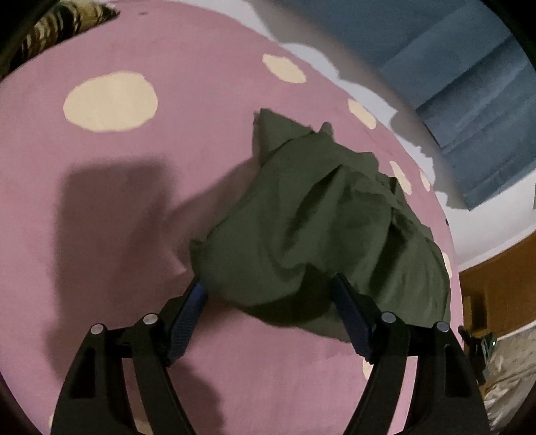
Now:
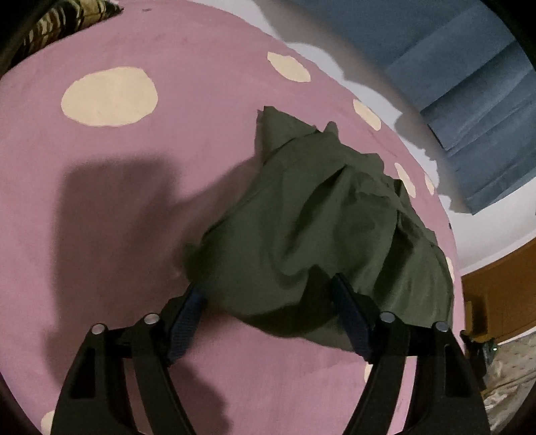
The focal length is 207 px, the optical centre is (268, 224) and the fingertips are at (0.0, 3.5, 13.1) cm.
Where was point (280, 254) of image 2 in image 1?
[277, 250]
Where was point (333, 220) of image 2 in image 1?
[329, 217]
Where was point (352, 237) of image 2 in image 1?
[347, 233]
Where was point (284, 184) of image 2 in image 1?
[281, 184]
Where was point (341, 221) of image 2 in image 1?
[336, 218]
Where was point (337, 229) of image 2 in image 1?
[333, 226]
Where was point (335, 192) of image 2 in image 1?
[330, 191]
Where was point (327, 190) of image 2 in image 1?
[322, 189]
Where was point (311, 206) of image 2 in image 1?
[307, 205]
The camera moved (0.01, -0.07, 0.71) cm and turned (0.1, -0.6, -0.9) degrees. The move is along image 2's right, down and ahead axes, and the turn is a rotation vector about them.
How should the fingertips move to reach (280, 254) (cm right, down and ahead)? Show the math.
In image 1: (277, 250)
Lens distortion: small
Corrected for the turn = (277, 250) rotated by (-0.1, 0.6, 0.9) degrees = (279, 251)
Disparity in y = 251 − 254 = -3 px, too small to triangulate
Depth ≈ 12.5 cm
Right of the camera = (x − centre x) × depth / focal length = (280 − 268) × 12.5 / 207 = 0.7 cm
Down from the camera = (y − centre y) × depth / focal length = (254 − 224) × 12.5 / 207 = 1.8 cm
Offset = (right, down, depth) − fingertips = (0.7, 1.8, 12.5) − (0.0, 3.5, 13.1) = (0.7, -1.7, -0.6) cm
Between the fingers? maybe
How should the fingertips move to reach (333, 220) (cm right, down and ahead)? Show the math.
In image 1: (329, 217)
Lens distortion: small
Corrected for the turn = (329, 217) rotated by (-0.1, 0.6, 0.9) degrees = (331, 218)
Disparity in x = 331 − 333 = -2 px, too small to triangulate
Depth ≈ 14.9 cm
Right of the camera ≈ 4.9 cm
Down from the camera ≈ -0.3 cm
Offset = (right, down, depth) − fingertips = (4.9, -0.3, 14.9) − (0.0, 3.5, 13.1) = (4.9, -3.8, 1.8) cm
Between the fingers? no
